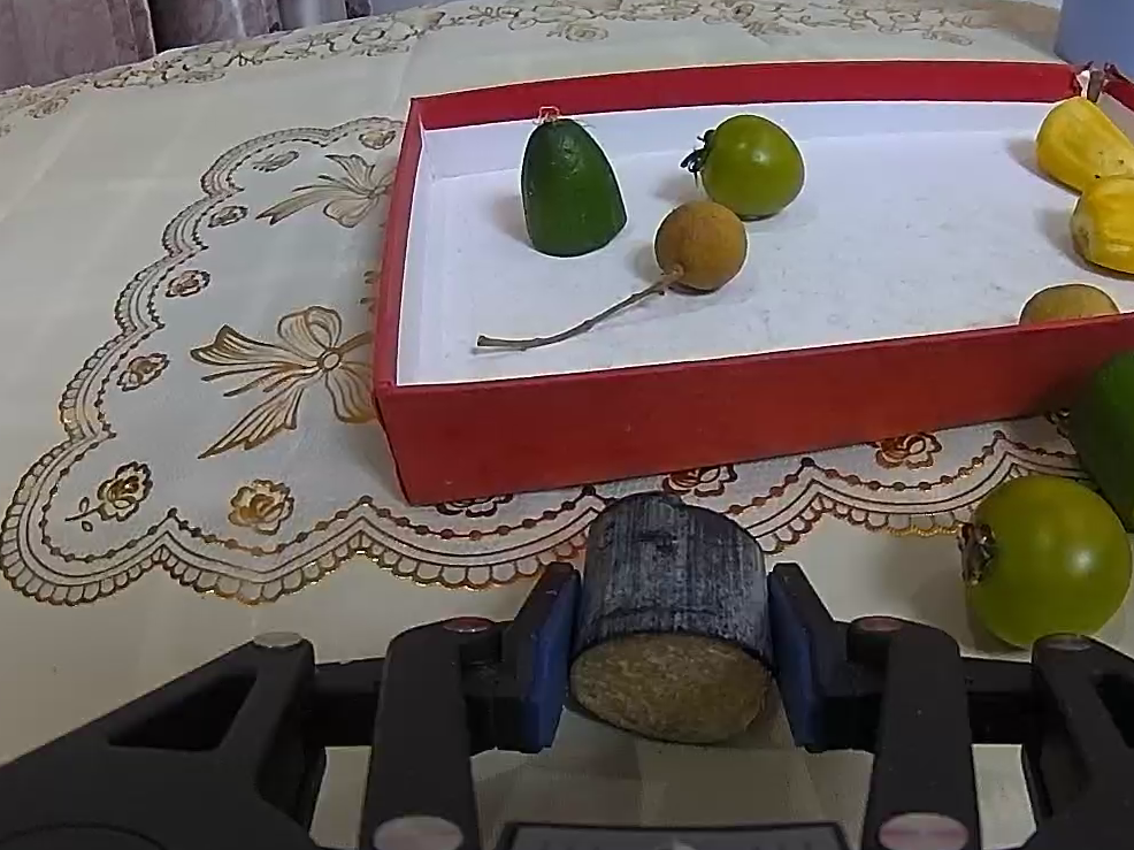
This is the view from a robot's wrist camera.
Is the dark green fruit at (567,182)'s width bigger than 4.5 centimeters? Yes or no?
No
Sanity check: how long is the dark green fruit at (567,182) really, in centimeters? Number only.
4.6
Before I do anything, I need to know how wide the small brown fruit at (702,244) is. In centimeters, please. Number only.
2.6
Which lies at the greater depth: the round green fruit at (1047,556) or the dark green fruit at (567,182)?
dark green fruit
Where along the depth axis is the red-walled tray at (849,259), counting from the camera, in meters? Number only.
0.278
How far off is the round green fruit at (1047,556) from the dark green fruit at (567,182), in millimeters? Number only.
182
